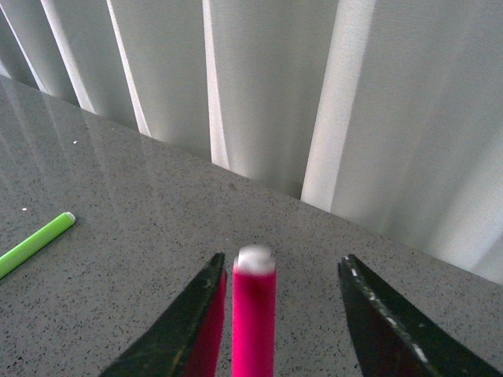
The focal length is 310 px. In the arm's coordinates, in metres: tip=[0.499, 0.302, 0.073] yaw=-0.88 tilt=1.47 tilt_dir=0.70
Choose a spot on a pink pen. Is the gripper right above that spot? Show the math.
Pink pen: at (255, 334)
Where the gripper would land: (276, 263)
Gap right in the picture ≈ -0.007 m
Gap up in the picture ≈ -0.013 m
Picture right, in the arm's axes = (cos(yaw), sin(yaw)) = (cos(-0.88), sin(-0.88)) = (0.637, -0.771)
Picture up, in the arm's axes = (-sin(yaw), cos(yaw)) = (0.771, 0.637)
Move = gap right × picture right + gap up × picture up = -0.007 × (0.637, -0.771) + (-0.013) × (0.771, 0.637) = (-0.014, -0.003) m
New position = tip + move = (0.499, 0.302) + (-0.014, -0.003) = (0.485, 0.299) m
Length of the move = √((-0.014)² + (-0.003)²) = 0.014 m
Lined up (within 0.02 m)? 0.014 < 0.02, so yes
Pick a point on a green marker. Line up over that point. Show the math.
Green marker: at (65, 220)
Where the gripper would land: (276, 263)
Gap right in the picture ≈ -0.210 m
Gap up in the picture ≈ 0.183 m
Picture right, in the arm's axes = (cos(yaw), sin(yaw)) = (cos(-0.88), sin(-0.88)) = (0.637, -0.771)
Picture up, in the arm's axes = (-sin(yaw), cos(yaw)) = (0.771, 0.637)
Move = gap right × picture right + gap up × picture up = -0.210 × (0.637, -0.771) + 0.183 × (0.771, 0.637) = (0.007, 0.278) m
New position = tip + move = (0.499, 0.302) + (0.007, 0.278) = (0.506, 0.580) m
Length of the move = √(0.007² + 0.278²) = 0.278 m
Already lined up (within 0.02 m)? 0.278 ≥ 0.02, so no
